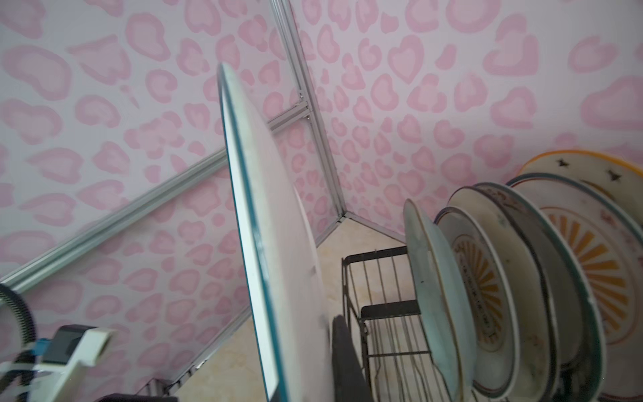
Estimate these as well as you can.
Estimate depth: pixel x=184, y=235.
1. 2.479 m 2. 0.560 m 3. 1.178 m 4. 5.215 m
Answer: 2
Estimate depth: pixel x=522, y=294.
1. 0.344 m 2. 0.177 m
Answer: 2
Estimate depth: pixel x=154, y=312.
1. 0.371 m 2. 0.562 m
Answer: 2
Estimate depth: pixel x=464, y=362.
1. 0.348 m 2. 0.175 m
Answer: 2
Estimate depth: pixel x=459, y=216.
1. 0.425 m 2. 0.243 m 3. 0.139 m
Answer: 2
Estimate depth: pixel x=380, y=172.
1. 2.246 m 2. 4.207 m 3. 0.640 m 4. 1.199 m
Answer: 3
